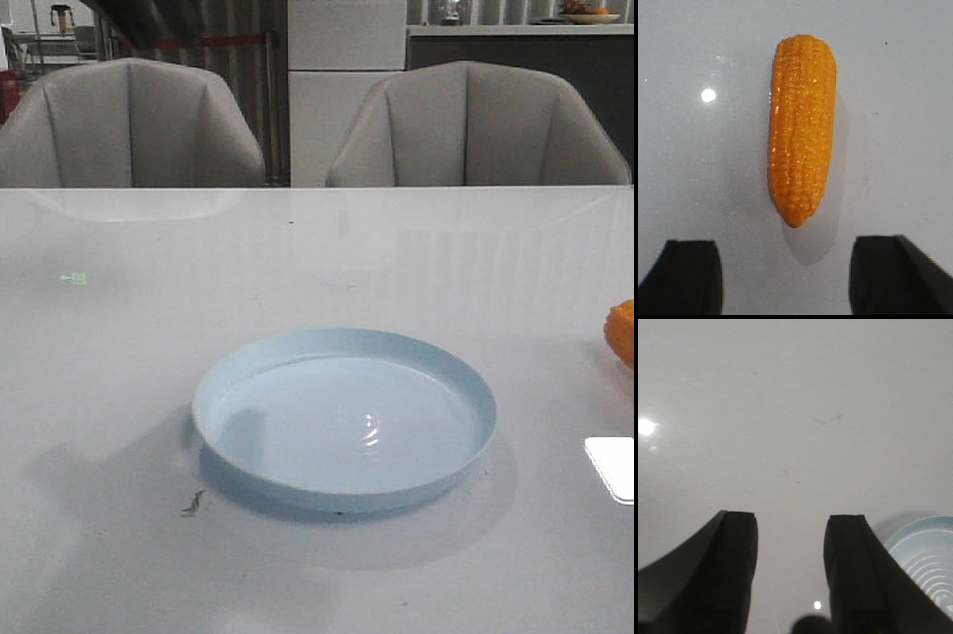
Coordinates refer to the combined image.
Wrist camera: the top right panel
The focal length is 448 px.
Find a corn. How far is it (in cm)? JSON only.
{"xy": [802, 129], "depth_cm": 28.3}
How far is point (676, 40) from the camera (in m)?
0.37
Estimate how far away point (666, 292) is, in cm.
9.0
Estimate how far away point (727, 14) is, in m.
0.38
